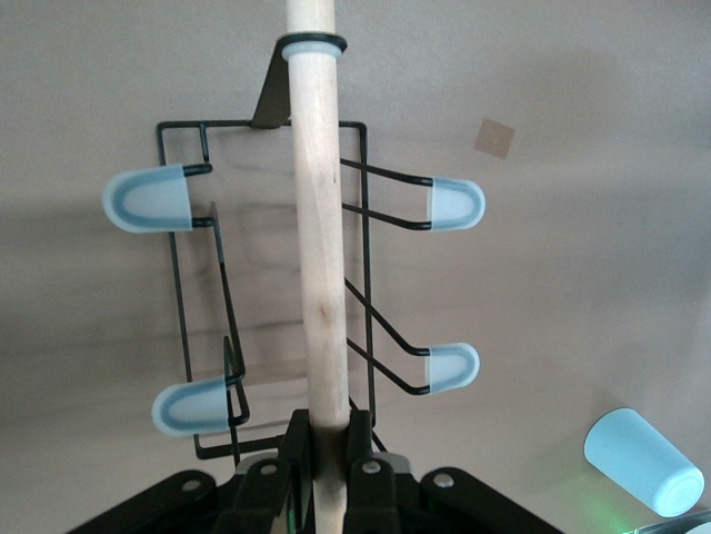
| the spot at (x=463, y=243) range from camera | 35cm. |
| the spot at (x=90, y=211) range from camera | 27cm. |
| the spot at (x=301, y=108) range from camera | 12cm. |
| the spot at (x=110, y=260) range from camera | 28cm. |
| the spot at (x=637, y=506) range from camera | 54cm. |
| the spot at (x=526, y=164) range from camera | 35cm. |
